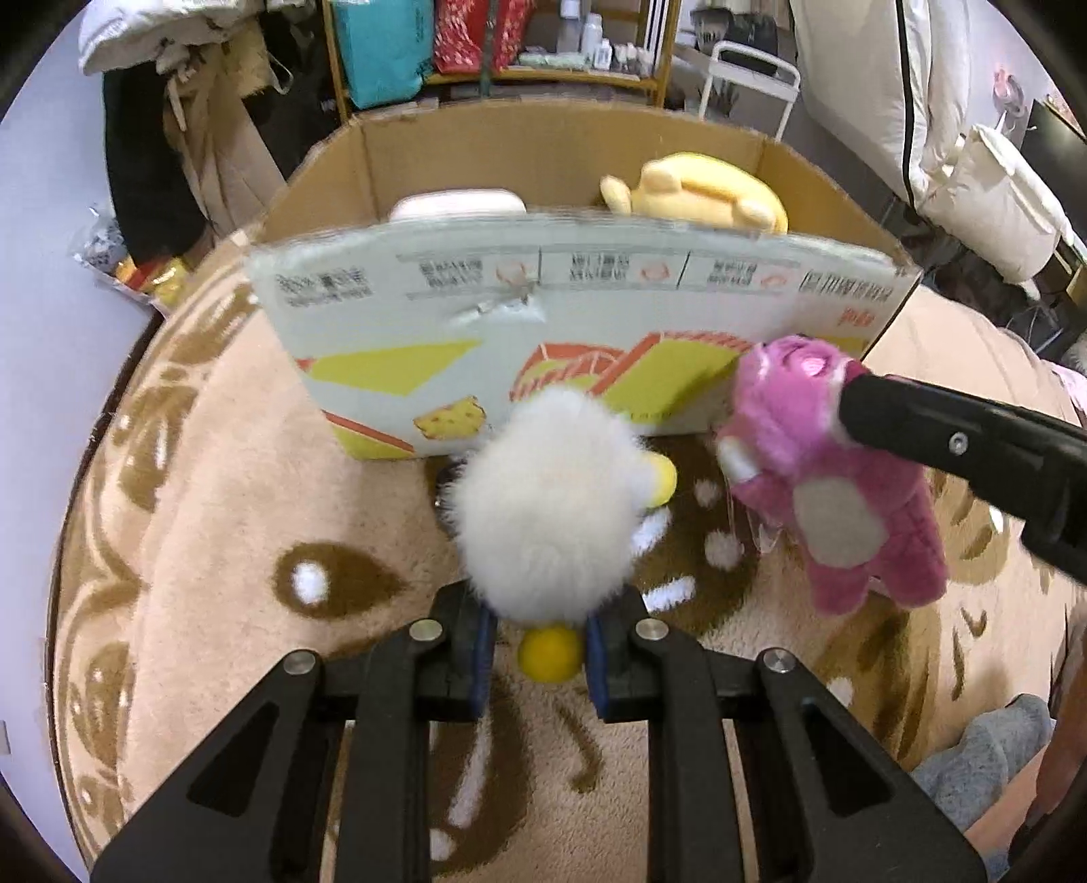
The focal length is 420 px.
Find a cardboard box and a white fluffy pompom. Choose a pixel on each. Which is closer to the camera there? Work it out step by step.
Cardboard box: pixel (413, 332), depth ≈ 11.7 cm
White fluffy pompom: pixel (549, 501), depth ≈ 8.2 cm
Depths: 8.2 < 11.7
Closer to the camera: white fluffy pompom
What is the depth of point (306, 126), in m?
0.649
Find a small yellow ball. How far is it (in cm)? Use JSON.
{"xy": [549, 654], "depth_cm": 8.5}
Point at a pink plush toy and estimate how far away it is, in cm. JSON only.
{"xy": [854, 504], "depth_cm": 10.2}
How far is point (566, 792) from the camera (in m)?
0.122
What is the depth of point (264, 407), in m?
0.191
